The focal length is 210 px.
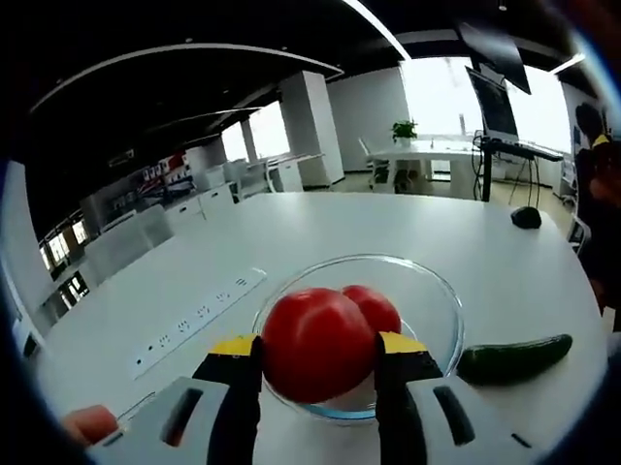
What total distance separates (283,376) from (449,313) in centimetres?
19.6

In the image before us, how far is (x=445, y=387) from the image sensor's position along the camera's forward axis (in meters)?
0.04

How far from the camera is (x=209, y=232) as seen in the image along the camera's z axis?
61.7cm

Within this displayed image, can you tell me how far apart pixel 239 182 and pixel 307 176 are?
6.784 feet

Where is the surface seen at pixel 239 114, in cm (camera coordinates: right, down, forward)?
(-230.5, -356.6, 495.4)

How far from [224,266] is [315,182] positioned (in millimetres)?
3834

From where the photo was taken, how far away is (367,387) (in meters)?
0.13

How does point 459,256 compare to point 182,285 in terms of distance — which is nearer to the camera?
point 459,256

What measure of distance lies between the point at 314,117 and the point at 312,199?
3381 mm

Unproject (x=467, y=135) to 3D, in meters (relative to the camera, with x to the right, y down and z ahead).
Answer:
(2.850, -1.925, 2.781)

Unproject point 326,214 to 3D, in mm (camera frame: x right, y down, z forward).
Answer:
(23, -56, 534)

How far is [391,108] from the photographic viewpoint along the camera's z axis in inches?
136.12

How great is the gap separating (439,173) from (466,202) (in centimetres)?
360.3

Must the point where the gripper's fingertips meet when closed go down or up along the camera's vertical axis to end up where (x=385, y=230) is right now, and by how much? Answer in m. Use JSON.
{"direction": "up", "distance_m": 0.062}

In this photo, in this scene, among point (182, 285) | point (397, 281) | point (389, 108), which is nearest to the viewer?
point (397, 281)

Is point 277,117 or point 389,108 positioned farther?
point 277,117

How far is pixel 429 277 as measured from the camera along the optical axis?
0.805 ft

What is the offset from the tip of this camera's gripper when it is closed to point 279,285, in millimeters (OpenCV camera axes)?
(-54, 24, 176)

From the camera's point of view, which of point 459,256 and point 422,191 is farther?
point 422,191

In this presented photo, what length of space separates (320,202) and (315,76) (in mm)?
3943

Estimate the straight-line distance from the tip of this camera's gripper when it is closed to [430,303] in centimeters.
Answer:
16.1

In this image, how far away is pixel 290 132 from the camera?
3.87m

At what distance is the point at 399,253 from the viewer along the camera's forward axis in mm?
314

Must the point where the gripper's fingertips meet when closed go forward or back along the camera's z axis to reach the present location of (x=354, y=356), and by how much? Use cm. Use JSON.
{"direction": "back", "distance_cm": 4.6}

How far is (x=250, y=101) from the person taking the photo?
14.019 feet

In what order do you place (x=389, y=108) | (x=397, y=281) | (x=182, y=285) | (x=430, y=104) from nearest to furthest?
(x=397, y=281), (x=182, y=285), (x=430, y=104), (x=389, y=108)

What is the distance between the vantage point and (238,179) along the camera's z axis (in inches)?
87.41
